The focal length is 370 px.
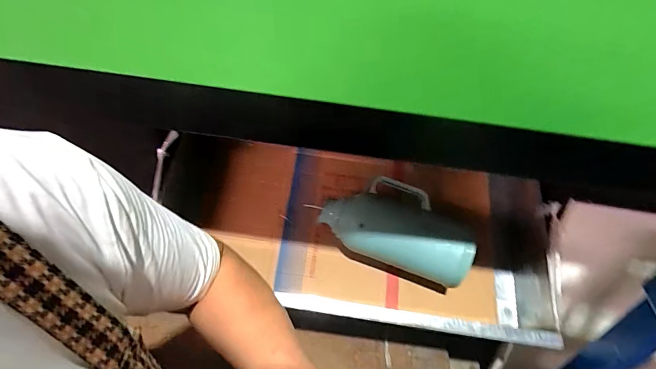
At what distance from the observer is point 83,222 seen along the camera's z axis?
230 mm

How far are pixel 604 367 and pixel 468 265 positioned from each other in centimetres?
28.1

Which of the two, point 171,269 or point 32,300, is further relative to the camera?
point 171,269

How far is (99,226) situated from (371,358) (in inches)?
33.67

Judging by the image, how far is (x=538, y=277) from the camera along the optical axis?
3.141 feet

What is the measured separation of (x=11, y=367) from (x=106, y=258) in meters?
0.073

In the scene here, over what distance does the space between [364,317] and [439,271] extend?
21.6cm

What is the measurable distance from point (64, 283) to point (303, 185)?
85.4cm

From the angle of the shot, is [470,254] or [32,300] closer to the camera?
[32,300]

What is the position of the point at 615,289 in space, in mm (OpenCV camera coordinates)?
(677, 248, 865)

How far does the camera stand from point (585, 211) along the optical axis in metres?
0.758

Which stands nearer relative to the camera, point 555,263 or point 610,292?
point 555,263

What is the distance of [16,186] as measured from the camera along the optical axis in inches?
7.88

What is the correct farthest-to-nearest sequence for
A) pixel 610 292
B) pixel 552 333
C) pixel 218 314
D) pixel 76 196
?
1. pixel 610 292
2. pixel 552 333
3. pixel 218 314
4. pixel 76 196

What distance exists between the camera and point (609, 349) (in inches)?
24.26

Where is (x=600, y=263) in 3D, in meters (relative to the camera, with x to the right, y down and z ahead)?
(0.620, 0.180, 0.836)

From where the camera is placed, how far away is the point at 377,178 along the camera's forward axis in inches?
36.31

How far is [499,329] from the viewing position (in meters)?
0.747

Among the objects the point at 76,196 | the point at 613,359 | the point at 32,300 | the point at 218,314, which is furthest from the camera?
the point at 613,359

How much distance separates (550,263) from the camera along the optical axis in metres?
0.778

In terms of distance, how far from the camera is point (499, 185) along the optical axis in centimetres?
102.6

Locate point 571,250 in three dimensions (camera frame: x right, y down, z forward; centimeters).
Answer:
(54.4, 14.7, 82.1)

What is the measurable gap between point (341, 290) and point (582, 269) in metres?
0.560
